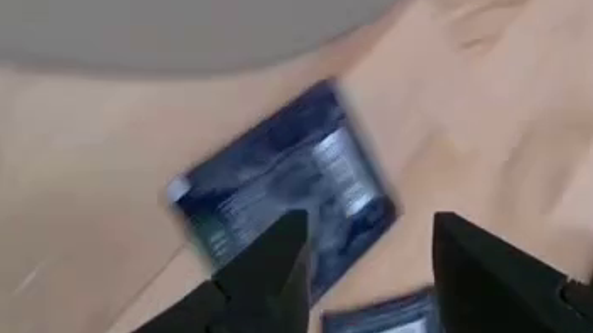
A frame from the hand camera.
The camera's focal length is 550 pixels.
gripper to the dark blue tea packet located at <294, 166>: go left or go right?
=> left
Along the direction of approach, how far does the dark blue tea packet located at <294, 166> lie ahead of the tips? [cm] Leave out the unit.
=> 8.3
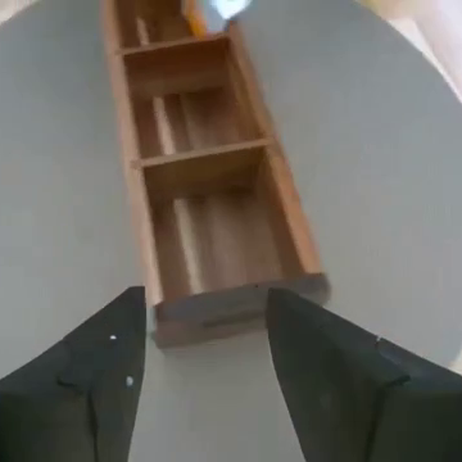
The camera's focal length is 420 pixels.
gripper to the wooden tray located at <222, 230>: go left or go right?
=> right
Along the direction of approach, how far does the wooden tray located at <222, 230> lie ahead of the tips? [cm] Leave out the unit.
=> 12.4
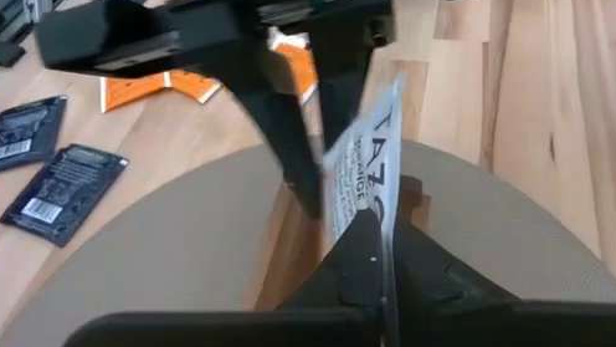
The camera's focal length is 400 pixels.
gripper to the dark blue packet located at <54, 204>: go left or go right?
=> left
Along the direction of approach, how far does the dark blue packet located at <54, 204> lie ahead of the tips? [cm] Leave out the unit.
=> 16.5
